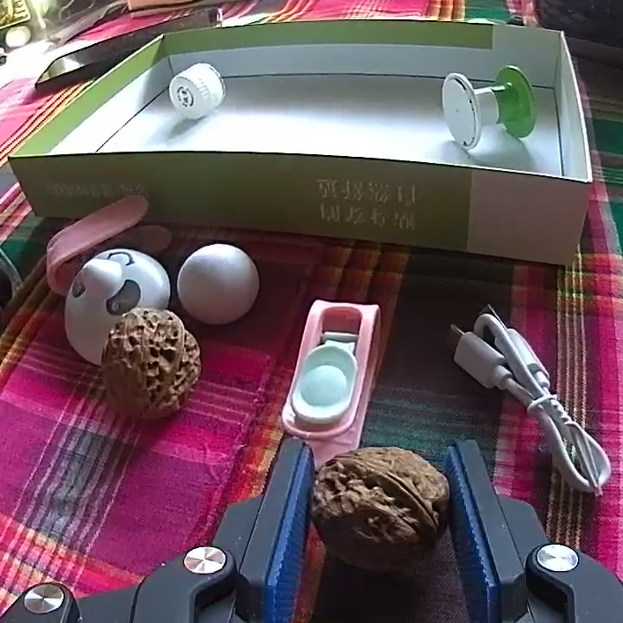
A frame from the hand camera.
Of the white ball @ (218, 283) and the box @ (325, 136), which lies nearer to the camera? The white ball.
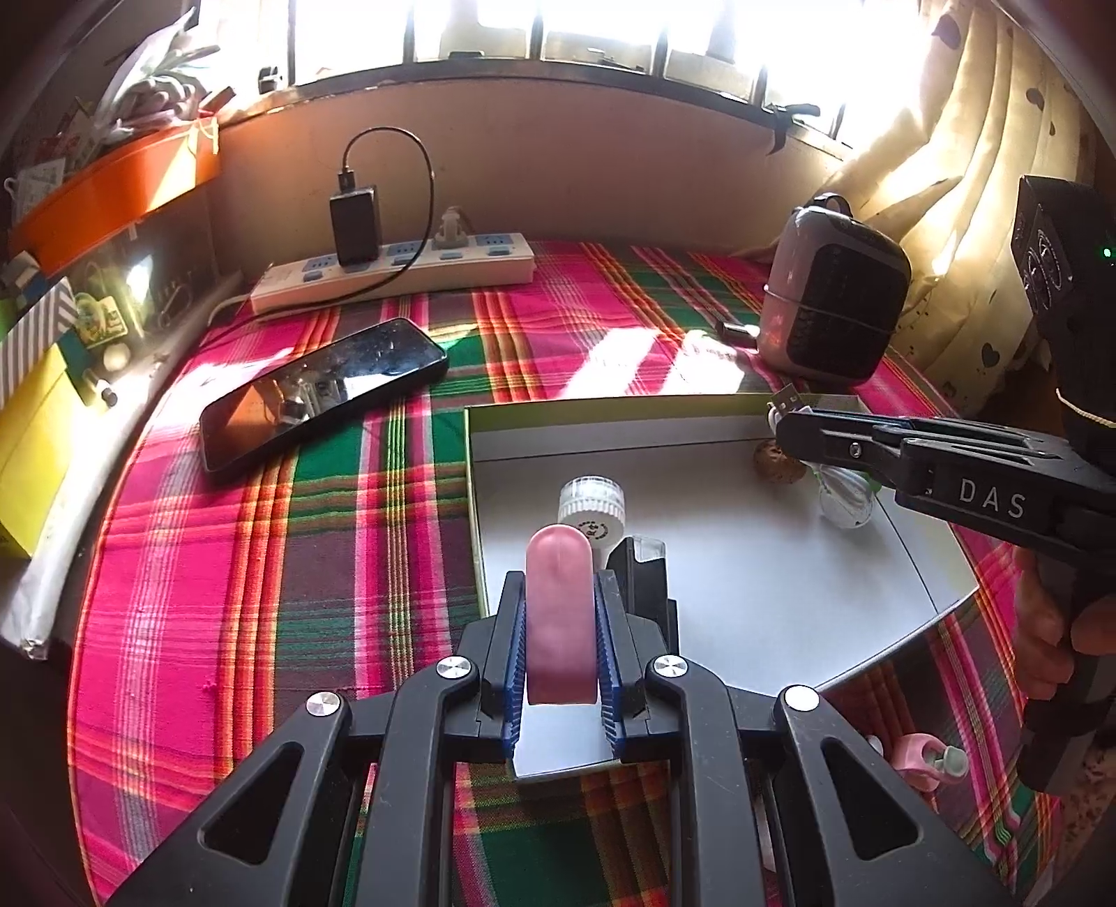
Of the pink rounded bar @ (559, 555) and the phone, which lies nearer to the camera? The pink rounded bar.
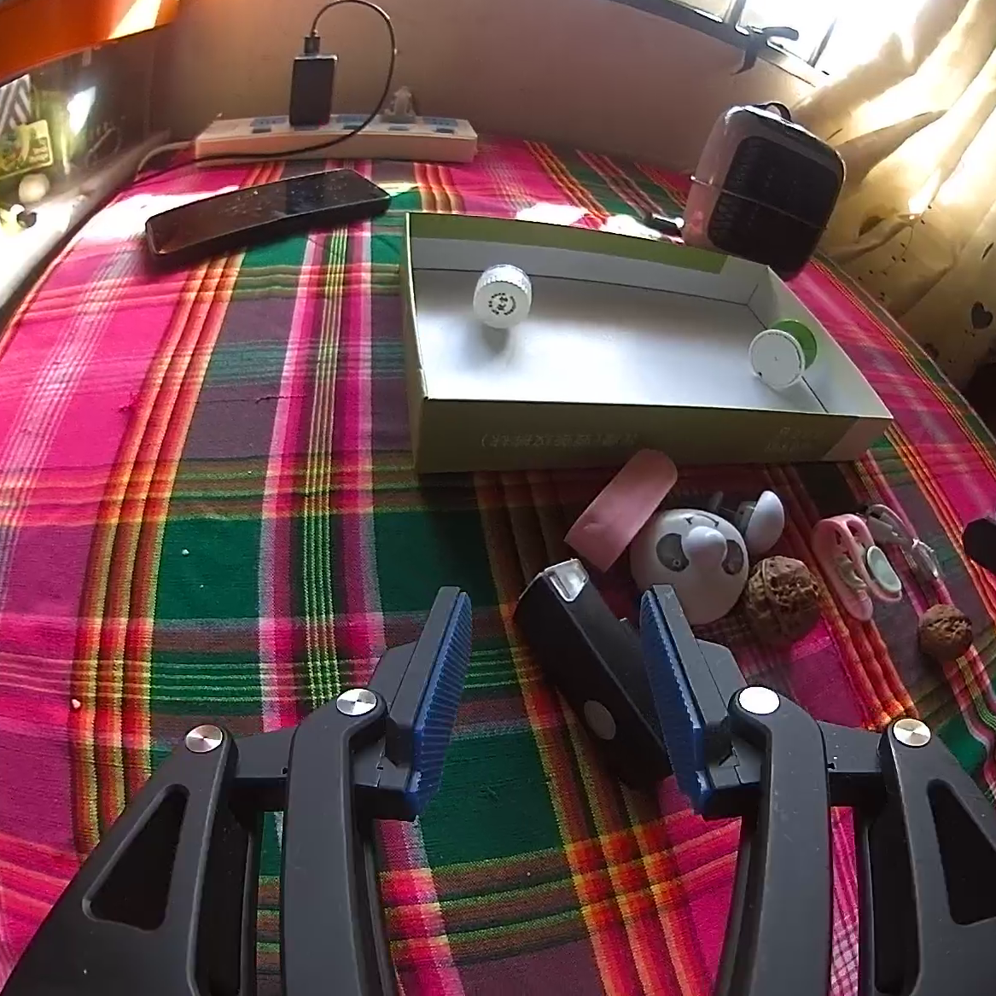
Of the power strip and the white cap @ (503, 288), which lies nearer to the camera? The white cap.
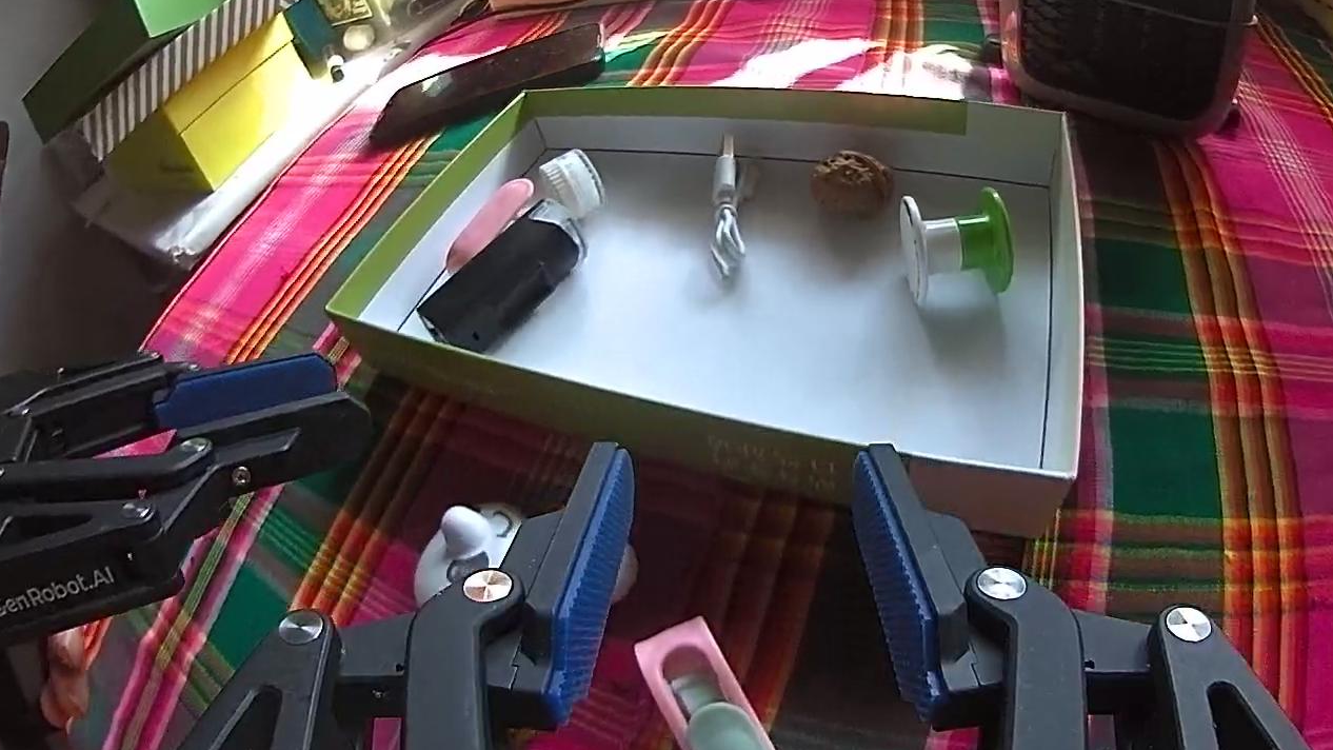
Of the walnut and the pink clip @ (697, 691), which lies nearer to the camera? The pink clip.
